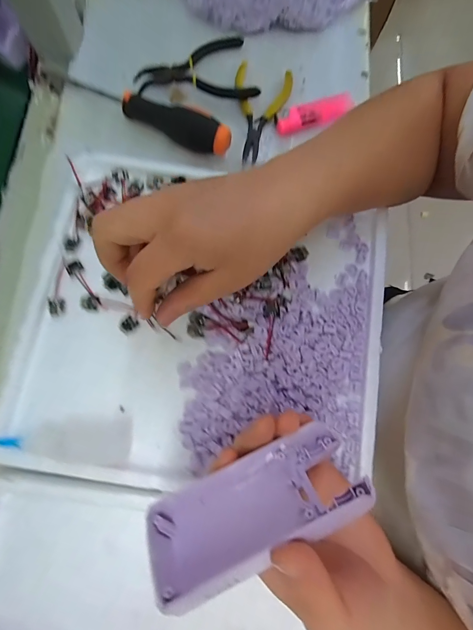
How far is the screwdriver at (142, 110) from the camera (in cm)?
28.7
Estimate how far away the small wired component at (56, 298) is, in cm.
24.9
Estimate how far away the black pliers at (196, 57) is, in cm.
30.4
